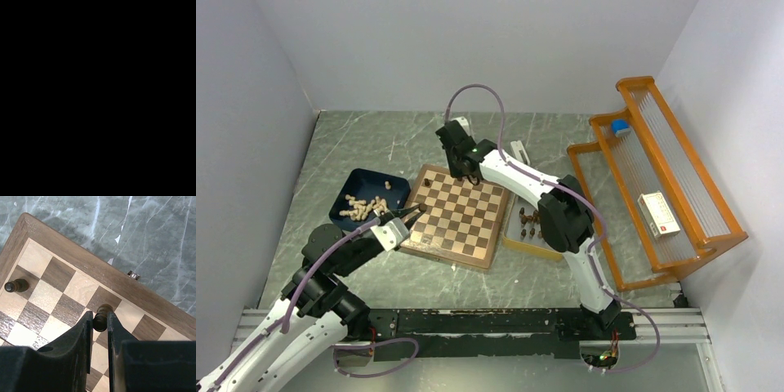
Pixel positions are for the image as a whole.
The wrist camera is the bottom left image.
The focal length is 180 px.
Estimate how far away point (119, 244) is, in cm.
22.0
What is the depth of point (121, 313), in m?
0.21
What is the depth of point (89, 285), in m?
0.20
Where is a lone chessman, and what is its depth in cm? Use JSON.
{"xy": [16, 285], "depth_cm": 18.6}
